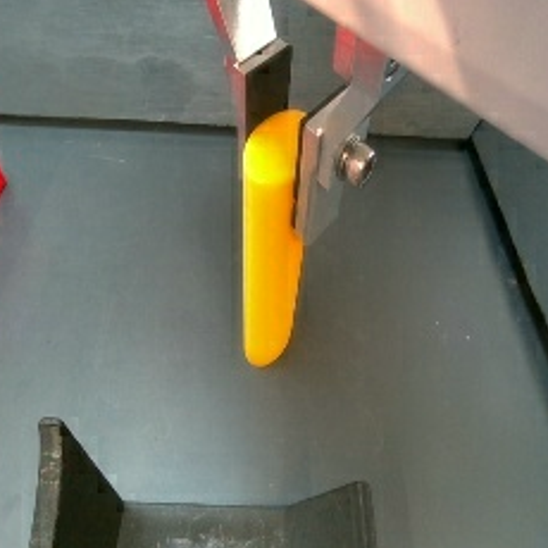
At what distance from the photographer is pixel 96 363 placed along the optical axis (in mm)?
197

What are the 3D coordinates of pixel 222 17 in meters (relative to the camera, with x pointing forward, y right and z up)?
(0.118, -0.016, 0.062)

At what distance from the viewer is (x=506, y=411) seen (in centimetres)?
19.6

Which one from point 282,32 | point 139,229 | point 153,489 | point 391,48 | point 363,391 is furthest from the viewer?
point 282,32

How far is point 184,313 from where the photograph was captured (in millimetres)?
215

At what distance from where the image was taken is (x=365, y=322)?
0.22 m

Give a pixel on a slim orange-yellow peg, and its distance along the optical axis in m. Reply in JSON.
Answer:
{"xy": [272, 246], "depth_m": 0.143}

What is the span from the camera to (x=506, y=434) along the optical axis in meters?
0.19

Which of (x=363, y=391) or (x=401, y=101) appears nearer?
(x=363, y=391)

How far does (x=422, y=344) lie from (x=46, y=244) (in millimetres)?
236

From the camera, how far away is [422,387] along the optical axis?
200mm

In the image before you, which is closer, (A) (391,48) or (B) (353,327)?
(A) (391,48)

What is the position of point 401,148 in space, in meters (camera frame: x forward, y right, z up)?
(0.297, 0.101, 0.075)

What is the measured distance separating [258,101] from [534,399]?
18.4 cm

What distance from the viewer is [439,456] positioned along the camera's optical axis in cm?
18.3

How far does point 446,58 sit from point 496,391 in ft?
0.59

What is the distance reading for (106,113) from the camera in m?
0.29

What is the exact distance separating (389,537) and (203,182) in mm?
199
